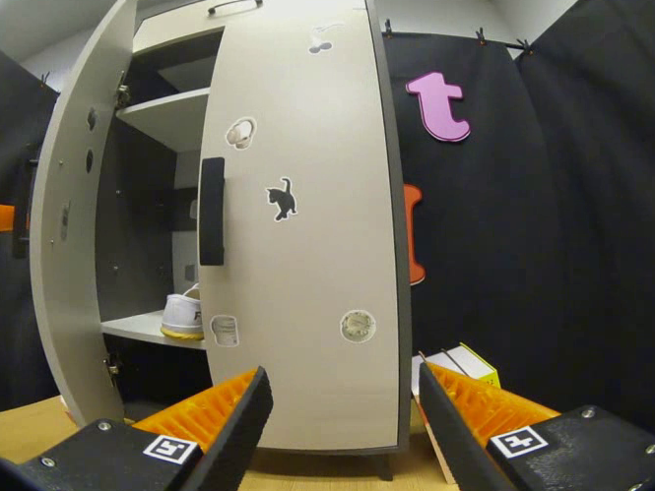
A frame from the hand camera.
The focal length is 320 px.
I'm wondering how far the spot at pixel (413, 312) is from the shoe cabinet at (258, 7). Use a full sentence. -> The straight-line distance between the shoe cabinet at (258, 7) and the spot at pixel (413, 312) is 89.6 centimetres.
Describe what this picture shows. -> A gripper with orange fingers is in front of a pale cabinet with one door open, set against black curtains.
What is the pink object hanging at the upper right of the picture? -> A letter t
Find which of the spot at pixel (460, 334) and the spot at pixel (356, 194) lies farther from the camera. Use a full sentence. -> Comparing how far the spot at pixel (460, 334) and the spot at pixel (356, 194) are from the camera, the farther is the spot at pixel (460, 334).
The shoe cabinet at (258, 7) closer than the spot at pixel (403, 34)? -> Yes.
